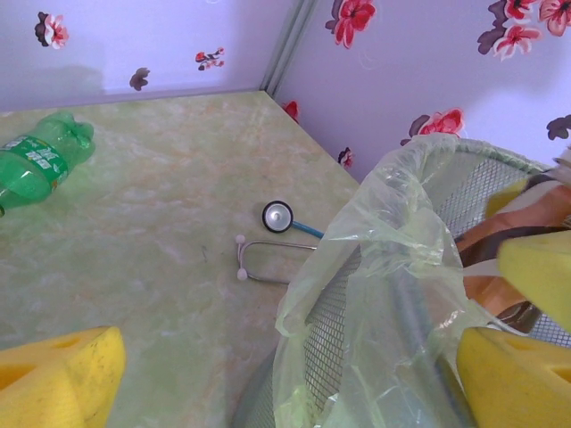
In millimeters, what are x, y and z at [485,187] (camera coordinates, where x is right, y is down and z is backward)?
(146, -19, -254)

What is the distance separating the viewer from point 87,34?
1.541ft

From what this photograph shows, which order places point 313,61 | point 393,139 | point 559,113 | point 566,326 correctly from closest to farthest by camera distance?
point 566,326 → point 559,113 → point 393,139 → point 313,61

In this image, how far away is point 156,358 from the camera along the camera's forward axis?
12.96 inches

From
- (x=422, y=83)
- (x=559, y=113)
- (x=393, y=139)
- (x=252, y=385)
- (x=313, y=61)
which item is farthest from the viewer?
(x=313, y=61)

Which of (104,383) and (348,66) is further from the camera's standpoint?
(348,66)

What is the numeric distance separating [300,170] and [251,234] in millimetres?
193

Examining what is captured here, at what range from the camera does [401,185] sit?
0.460 ft

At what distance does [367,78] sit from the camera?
0.668 metres

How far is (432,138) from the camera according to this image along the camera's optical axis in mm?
191

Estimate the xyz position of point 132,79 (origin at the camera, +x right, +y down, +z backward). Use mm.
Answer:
(-249, -218, -565)

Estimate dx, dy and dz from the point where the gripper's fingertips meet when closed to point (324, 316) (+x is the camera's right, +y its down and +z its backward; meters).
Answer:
(0.015, 0.014, -0.053)

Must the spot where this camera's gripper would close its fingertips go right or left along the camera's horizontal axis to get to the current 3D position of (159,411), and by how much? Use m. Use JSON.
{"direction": "left", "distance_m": 0.111}

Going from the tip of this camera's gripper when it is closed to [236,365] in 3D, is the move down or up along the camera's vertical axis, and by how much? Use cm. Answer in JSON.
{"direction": "down", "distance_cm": 12.4}

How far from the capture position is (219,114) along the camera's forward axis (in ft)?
2.094

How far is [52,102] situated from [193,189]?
243mm

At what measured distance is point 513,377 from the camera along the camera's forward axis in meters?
0.072

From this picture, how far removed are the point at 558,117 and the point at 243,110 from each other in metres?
0.512

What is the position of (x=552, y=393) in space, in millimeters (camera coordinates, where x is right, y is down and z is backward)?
(47, 32, -62)

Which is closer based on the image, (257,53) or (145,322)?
(145,322)

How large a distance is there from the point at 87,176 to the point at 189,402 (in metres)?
0.295

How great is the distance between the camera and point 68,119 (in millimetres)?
404

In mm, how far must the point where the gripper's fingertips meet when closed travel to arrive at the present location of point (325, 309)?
57

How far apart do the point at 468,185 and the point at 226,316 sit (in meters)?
0.274

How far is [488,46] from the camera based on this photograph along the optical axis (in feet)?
1.731

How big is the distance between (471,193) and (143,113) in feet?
1.610

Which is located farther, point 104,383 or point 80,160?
point 80,160
